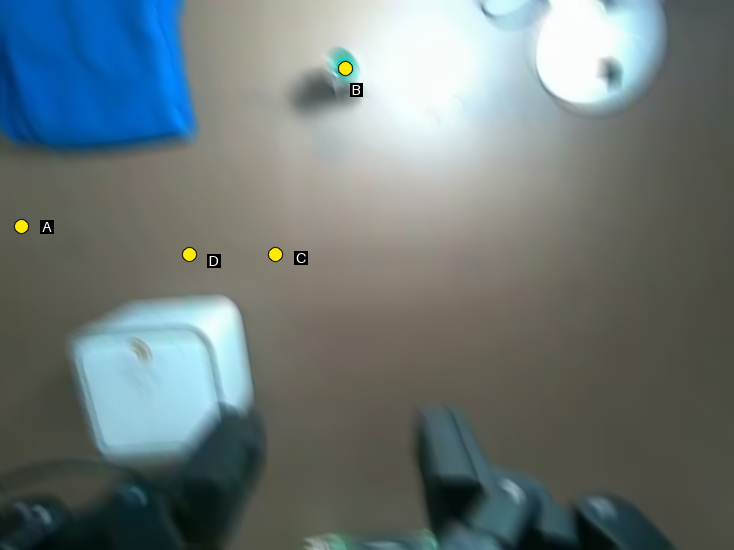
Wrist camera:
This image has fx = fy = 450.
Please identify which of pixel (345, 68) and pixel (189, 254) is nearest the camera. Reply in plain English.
That would be pixel (345, 68).
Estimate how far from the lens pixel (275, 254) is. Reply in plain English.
The depth is 21.8 inches.
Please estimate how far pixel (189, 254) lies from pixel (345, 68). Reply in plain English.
approx 11.5 inches
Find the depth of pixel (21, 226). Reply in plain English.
Maybe 21.5 inches.
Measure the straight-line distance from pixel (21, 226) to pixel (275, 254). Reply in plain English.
Around 12.3 inches, point to point.
